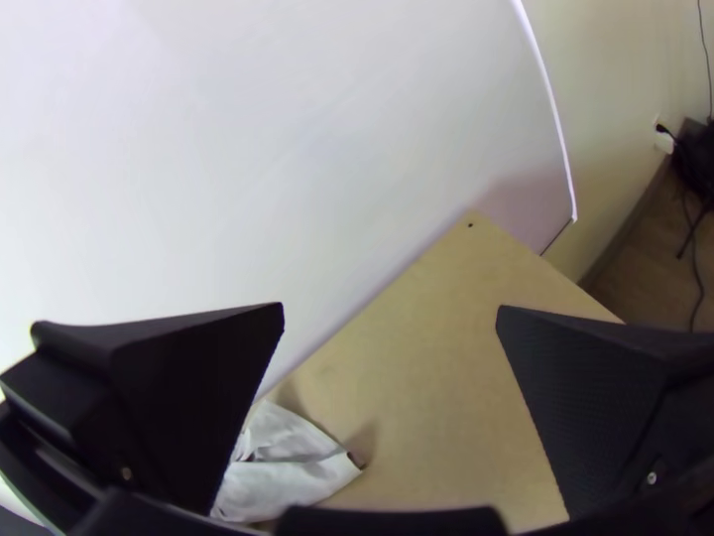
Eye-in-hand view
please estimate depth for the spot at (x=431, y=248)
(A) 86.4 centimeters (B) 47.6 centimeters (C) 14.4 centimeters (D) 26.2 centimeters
(B)
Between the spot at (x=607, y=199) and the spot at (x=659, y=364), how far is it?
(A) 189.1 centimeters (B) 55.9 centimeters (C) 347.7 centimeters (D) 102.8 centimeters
(D)
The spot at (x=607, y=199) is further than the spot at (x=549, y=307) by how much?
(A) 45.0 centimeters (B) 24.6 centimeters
(A)
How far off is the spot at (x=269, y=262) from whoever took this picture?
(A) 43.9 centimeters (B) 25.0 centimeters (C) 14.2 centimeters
(A)
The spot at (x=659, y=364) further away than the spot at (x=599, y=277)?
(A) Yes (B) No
(B)
